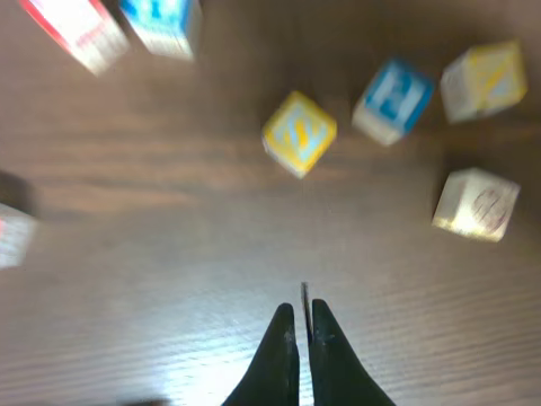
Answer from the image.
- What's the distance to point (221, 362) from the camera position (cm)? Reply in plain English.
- The depth is 22.1 centimeters.
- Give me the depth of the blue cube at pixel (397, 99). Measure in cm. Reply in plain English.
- Close to 19.6 centimeters.
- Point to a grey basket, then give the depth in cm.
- This photo doesn't show any grey basket.
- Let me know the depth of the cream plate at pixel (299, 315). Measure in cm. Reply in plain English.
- I can't tell, because I don't see any cream plate.
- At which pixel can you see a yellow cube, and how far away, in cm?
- (299, 134), 19.4 centimeters
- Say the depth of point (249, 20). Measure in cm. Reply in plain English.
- 22.7 centimeters.
